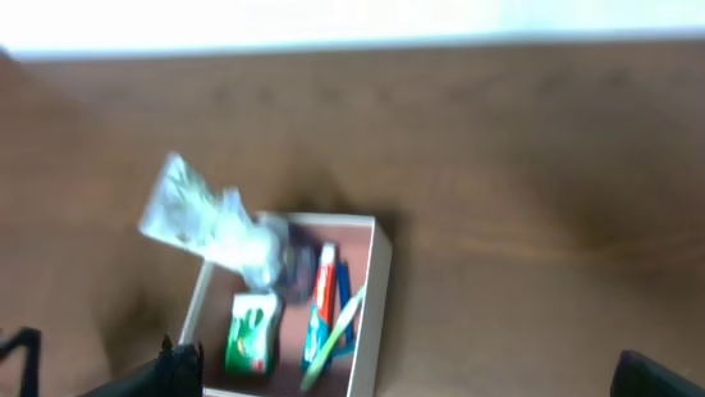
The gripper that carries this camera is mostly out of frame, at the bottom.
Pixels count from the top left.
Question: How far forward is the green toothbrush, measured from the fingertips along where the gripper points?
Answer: 320 millimeters

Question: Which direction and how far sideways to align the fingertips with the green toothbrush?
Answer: Left 67 millimeters

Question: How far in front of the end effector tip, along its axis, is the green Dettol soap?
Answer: 286 millimeters

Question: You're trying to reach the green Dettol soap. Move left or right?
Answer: Left

